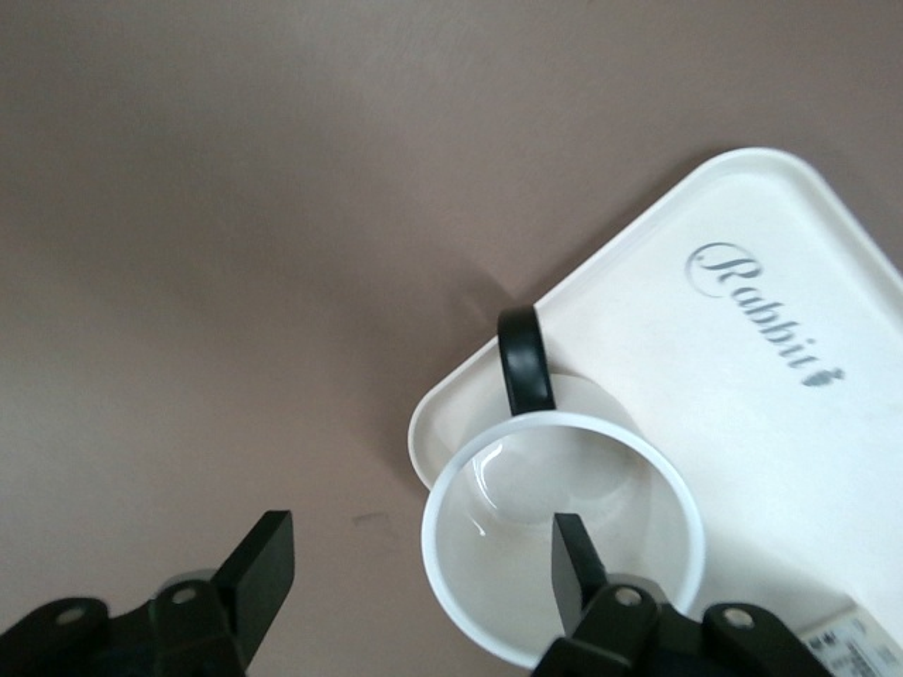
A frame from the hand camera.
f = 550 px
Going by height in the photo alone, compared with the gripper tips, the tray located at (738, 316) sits higher.
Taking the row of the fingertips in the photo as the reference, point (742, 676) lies below it.
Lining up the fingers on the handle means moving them 1.4 inches right and 2.0 inches up.
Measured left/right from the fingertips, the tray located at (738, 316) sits 5.4 inches right.
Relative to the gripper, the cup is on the right.
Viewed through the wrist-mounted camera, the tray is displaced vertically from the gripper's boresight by 2.7 inches up.
